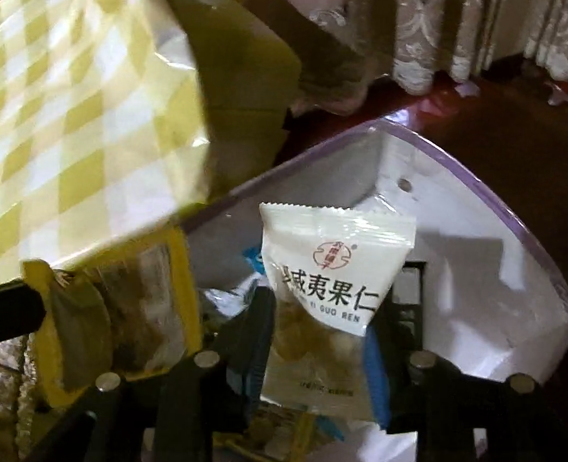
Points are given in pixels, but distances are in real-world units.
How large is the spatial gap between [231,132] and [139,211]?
0.852ft

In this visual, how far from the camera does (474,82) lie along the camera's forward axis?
115.7 centimetres

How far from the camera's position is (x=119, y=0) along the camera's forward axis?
0.28 metres

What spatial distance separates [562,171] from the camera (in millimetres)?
895

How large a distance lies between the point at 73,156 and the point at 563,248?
119.5 centimetres

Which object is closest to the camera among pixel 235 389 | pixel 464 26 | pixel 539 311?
pixel 235 389

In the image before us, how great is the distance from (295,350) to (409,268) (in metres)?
0.23

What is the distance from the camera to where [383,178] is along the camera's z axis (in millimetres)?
337

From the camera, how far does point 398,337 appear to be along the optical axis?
0.293 feet

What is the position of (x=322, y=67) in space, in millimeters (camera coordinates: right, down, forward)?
(95, -422, 790)

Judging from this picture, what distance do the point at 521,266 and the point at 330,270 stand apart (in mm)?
204

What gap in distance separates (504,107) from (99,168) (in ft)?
4.58

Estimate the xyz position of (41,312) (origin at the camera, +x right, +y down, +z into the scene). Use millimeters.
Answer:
(-95, 33, 103)

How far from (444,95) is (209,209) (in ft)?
4.08

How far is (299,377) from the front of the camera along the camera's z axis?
0.11m

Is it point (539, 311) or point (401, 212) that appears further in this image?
point (401, 212)

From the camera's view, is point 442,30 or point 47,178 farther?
point 442,30

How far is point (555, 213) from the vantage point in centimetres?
83.4

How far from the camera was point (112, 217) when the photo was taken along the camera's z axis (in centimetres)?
23.6

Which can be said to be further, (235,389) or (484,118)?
(484,118)

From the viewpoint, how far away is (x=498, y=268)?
24.5 cm

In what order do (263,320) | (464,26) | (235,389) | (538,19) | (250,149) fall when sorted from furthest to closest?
1. (538,19)
2. (464,26)
3. (250,149)
4. (263,320)
5. (235,389)

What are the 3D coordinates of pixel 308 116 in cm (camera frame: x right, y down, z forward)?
(7.7, -37.5, 104.8)
